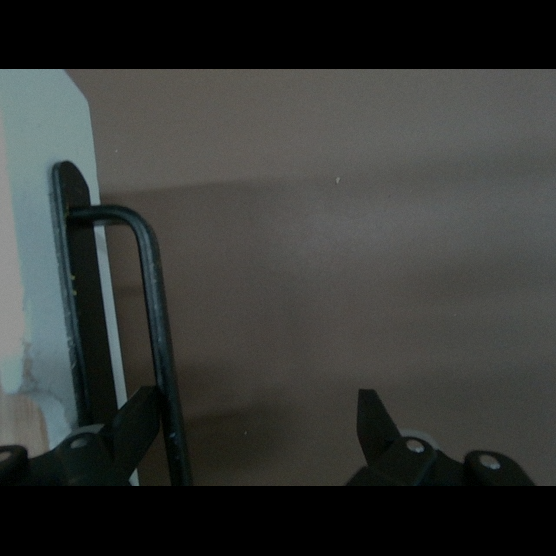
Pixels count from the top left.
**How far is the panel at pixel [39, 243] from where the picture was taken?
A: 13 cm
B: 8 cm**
A

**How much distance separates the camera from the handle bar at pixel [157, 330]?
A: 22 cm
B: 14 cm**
B

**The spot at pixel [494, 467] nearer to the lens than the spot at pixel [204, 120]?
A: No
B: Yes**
B

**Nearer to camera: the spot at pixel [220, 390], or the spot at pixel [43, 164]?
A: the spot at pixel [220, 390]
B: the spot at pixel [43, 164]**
B

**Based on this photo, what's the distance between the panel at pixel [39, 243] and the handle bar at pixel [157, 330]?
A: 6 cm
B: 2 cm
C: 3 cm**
A

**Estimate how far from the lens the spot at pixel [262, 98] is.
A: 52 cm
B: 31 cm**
B

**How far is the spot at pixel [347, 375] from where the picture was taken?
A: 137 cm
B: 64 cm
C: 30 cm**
C

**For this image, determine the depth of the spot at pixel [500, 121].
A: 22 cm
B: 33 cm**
B

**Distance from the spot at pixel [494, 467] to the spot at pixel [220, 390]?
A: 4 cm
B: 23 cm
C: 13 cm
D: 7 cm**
B

